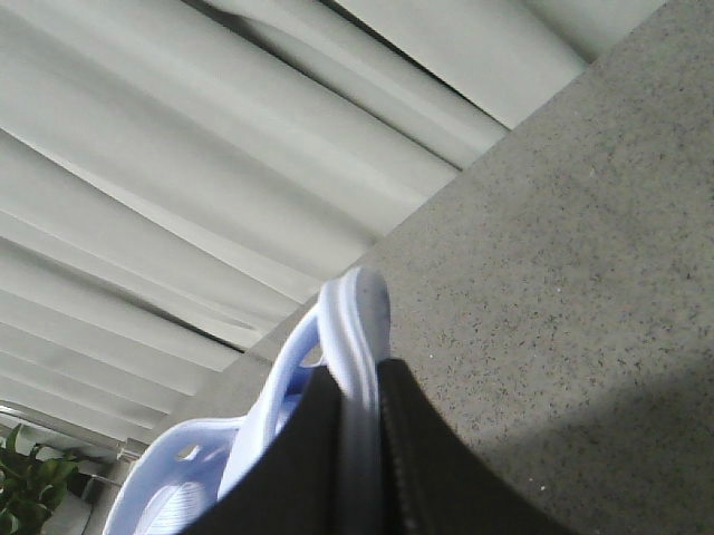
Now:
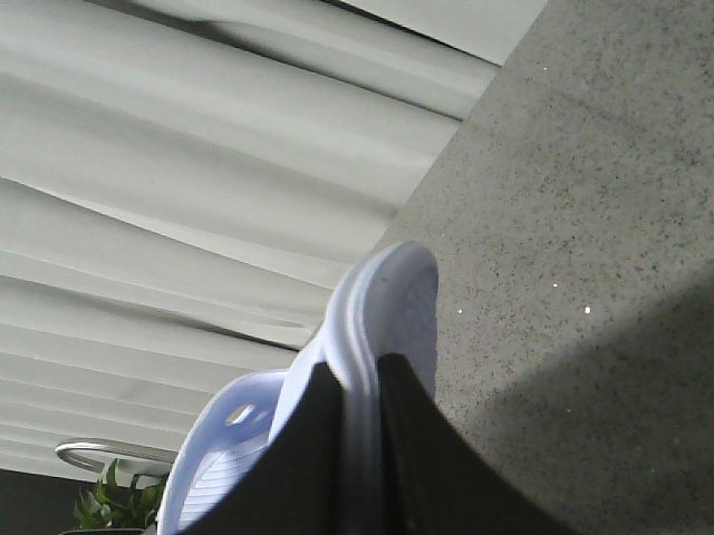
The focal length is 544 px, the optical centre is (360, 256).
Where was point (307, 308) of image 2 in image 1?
[262, 311]
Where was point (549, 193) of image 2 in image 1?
[542, 266]
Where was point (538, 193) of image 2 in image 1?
[530, 263]
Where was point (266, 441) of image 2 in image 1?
hidden
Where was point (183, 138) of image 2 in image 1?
[183, 123]
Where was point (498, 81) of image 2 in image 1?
[505, 144]
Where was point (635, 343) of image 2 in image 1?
[607, 431]
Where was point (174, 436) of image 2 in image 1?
[87, 411]
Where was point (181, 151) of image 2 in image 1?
[178, 135]
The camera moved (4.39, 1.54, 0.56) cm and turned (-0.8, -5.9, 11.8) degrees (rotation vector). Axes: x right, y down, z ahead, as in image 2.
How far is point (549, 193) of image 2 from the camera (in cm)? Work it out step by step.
Match in image 1: (542, 266)
Lens distortion: small
Without the rotation = (542, 266) rotated by (0.8, 5.9, -11.8) degrees = (604, 214)
Disparity in x = 604 − 549 = 55 px
Pixels from centre = 604 − 360 = 244 px
Depth = (focal length × move right − pixels from centre × move ahead) / disparity = (544 × 4.39 − 244 × 0.56) / 55 = (2388.16 − 136.64) / 55 = 2251.52 / 55 = 40.9 cm
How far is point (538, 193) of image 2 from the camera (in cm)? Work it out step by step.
Match in image 1: (530, 263)
Lens distortion: small
Without the rotation = (530, 263) rotated by (0.8, 5.9, -11.8) degrees = (590, 213)
Disparity in x = 590 − 538 = 52 px
Pixels from centre = 590 − 360 = 230 px
Depth = (focal length × move right − pixels from centre × move ahead) / disparity = (544 × 4.39 − 230 × 0.56) / 52 = (2388.16 − 128.8) / 52 = 2259.36 / 52 = 43.4 cm
